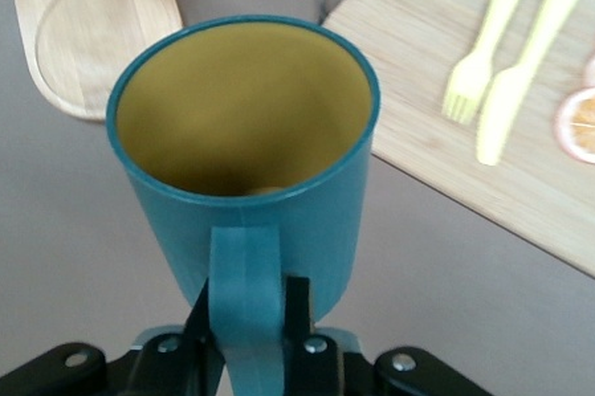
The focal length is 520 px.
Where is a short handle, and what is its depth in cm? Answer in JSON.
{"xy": [247, 282], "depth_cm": 12.9}
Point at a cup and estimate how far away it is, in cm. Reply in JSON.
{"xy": [240, 121], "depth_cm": 21.0}
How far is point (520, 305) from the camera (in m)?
0.381
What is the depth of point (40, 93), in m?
0.441
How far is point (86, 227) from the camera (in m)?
0.418
